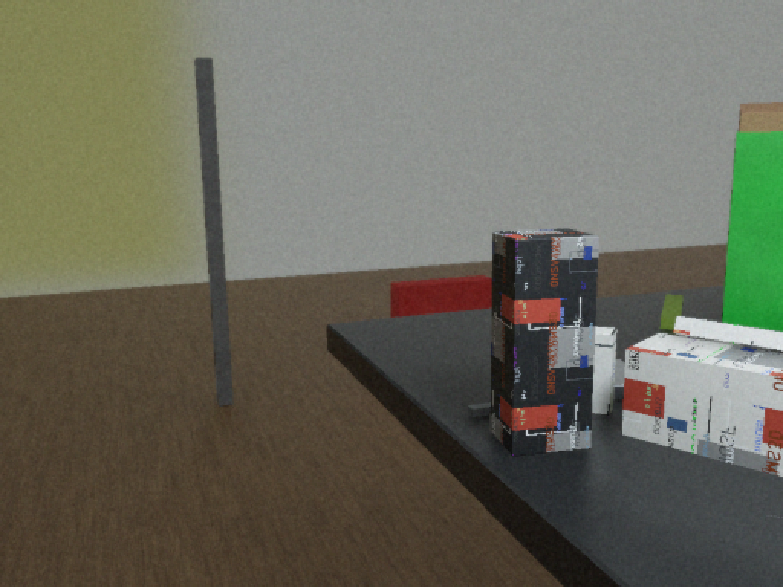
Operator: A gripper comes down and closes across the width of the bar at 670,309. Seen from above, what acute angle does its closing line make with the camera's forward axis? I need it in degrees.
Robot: 68 degrees.
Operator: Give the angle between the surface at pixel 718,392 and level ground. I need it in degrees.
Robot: 90 degrees.
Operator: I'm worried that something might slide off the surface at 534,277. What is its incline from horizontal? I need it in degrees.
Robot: 90 degrees.
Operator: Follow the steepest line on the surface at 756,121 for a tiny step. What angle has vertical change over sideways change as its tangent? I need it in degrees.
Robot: 79 degrees.
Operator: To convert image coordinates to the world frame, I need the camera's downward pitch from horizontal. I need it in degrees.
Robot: 11 degrees.
